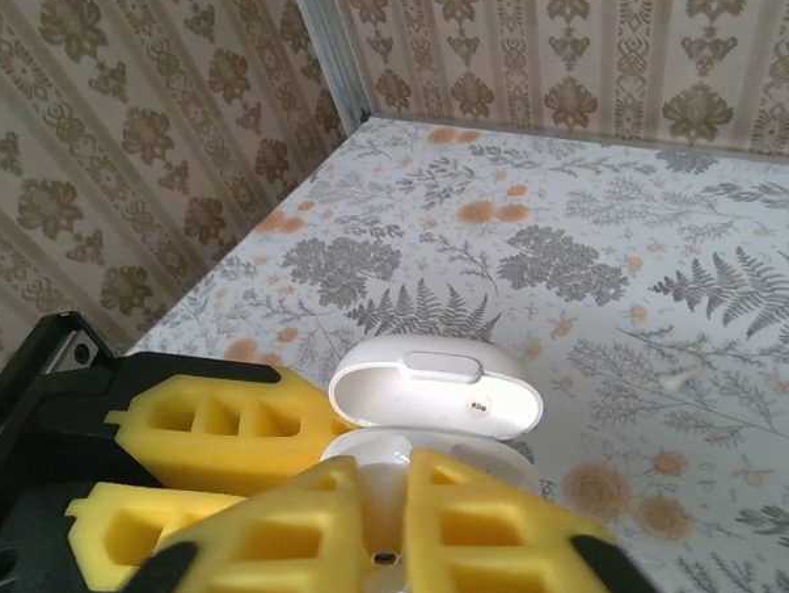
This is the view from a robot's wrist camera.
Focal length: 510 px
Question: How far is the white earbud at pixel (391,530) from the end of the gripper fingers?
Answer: 9 mm from the fingertips.

